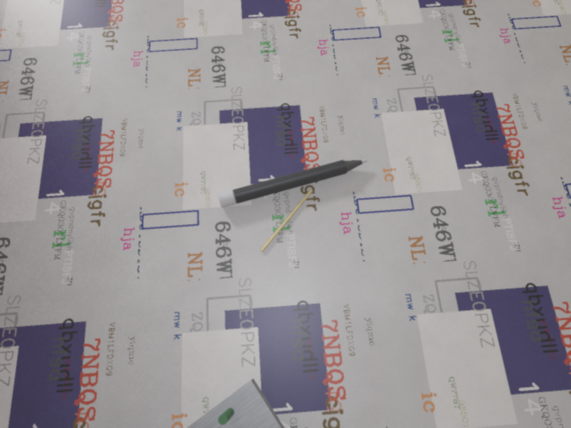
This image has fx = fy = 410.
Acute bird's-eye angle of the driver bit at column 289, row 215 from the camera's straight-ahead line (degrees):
39
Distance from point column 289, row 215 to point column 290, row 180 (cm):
3.3
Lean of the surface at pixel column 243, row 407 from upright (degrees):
90
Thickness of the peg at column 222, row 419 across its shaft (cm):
0.6
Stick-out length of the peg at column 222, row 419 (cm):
3.8
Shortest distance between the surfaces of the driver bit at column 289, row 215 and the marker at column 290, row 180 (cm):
0.6
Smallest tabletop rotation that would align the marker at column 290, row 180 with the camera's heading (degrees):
74
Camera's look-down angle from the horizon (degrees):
71
